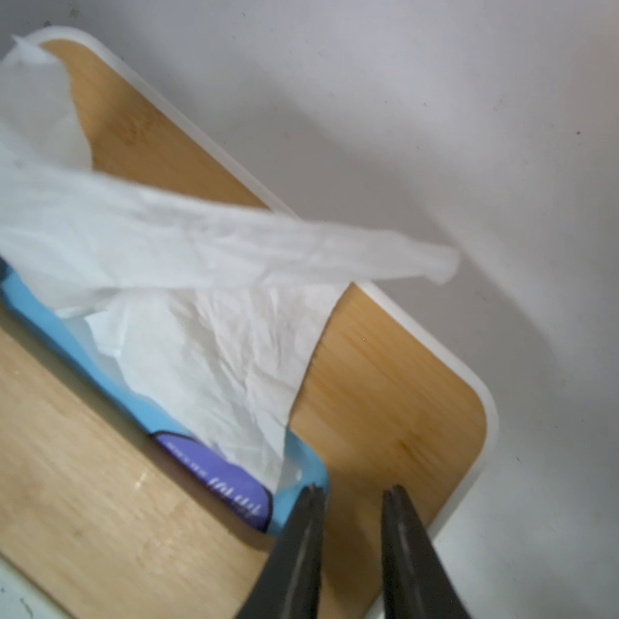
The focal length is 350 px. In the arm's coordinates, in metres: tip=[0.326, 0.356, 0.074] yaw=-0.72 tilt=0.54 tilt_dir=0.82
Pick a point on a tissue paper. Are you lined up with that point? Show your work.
Tissue paper: at (114, 272)
Going straight down, the gripper lands at: (347, 505)
Offset right in the image ≈ -0.057 m
Offset up in the image ≈ 0.057 m
Image right, in the arm's axes = (cos(yaw), sin(yaw)) = (cos(-0.72), sin(-0.72)) = (0.752, -0.659)
Image up, in the arm's axes = (-sin(yaw), cos(yaw)) = (0.659, 0.752)
Move = offset right × image right + offset up × image up = -0.057 × (0.752, -0.659) + 0.057 × (0.659, 0.752) = (-0.005, 0.080) m
Target = tip + move = (0.326, 0.356) + (-0.005, 0.080) = (0.321, 0.436) m
Length of the move = √((-0.005)² + 0.080²) = 0.080 m
Lined up (within 0.02 m)? 0.080 ≥ 0.02, so no
